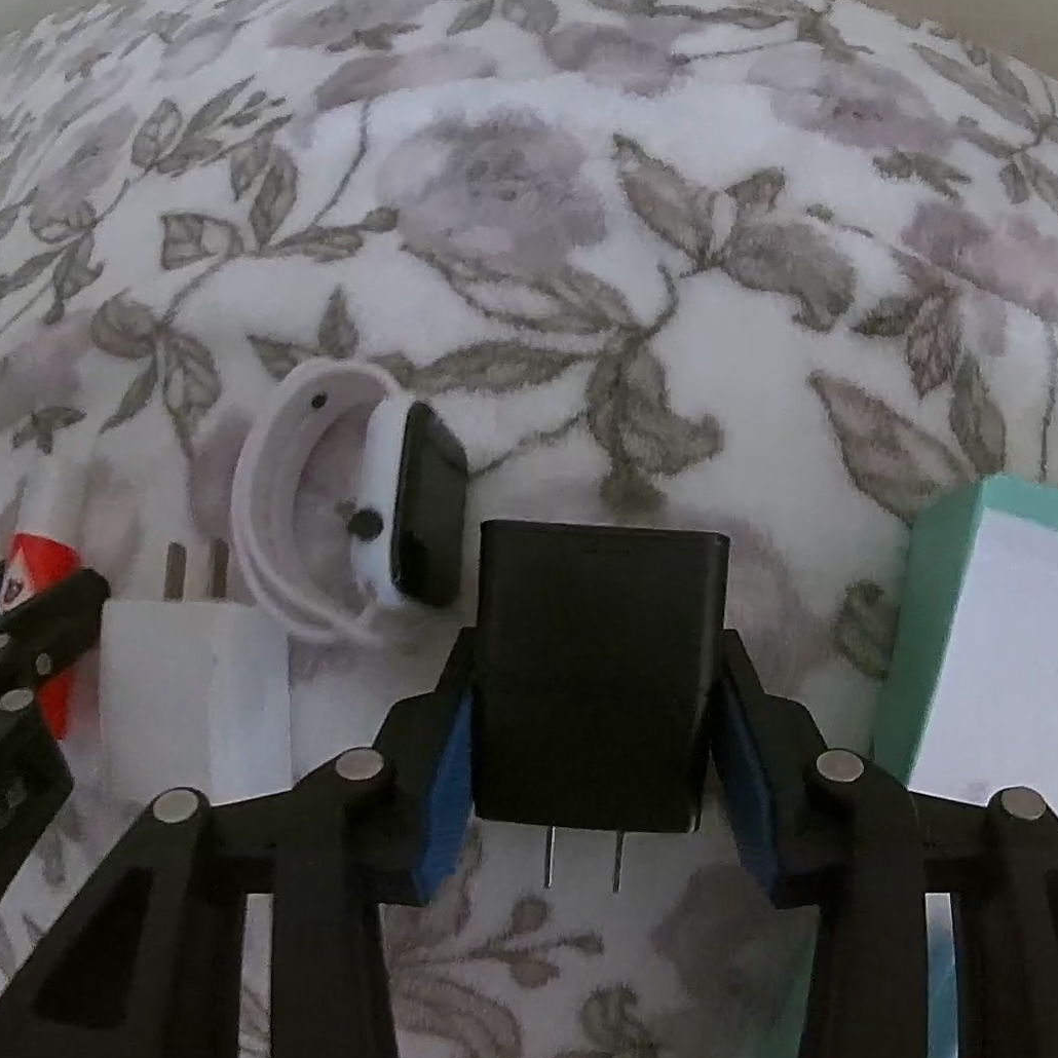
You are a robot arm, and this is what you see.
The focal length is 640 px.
Operator: What's the actual width across the black charger at pixel [594, 640]?
Robot: 38 millimetres
Operator: Estimate the distance that separates the black charger at pixel [594, 640] and the white smartwatch at pixel [406, 525].
Robot: 38 millimetres
Operator: How far is the black charger at pixel [594, 640] from me, looking through this camera?
Robot: 98 millimetres
